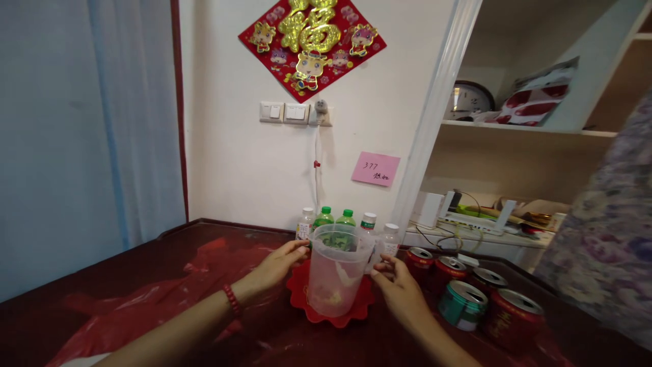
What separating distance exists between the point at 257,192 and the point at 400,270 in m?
0.56

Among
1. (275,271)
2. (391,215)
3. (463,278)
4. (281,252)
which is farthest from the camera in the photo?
(391,215)

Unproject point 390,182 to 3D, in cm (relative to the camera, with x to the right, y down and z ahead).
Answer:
(25.2, -0.1, 57.9)

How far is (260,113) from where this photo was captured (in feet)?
1.83

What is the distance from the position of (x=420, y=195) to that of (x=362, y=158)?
13.05 inches

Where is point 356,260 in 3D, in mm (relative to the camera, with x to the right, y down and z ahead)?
(63, 178, 280)

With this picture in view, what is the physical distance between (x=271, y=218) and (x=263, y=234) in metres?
0.08

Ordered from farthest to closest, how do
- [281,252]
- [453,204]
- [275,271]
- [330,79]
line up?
[453,204] → [330,79] → [281,252] → [275,271]

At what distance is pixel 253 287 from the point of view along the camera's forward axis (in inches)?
9.16

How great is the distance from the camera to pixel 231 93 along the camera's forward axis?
55.8cm

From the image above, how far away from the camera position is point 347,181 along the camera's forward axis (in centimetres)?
58.9

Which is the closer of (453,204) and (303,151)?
(303,151)

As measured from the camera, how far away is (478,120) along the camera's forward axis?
0.51 meters

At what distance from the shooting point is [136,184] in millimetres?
477

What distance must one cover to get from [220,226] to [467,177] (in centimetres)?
168.4

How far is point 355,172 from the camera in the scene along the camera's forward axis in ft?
1.90

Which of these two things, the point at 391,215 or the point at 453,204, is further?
the point at 453,204

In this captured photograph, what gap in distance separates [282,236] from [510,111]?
1.16 meters

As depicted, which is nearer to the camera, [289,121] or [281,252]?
[281,252]

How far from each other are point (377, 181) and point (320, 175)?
20.9 cm

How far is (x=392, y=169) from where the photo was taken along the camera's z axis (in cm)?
56.9

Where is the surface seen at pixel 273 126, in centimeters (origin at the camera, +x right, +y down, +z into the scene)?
(-16.8, -26.6, 57.2)

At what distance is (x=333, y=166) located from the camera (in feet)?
1.91
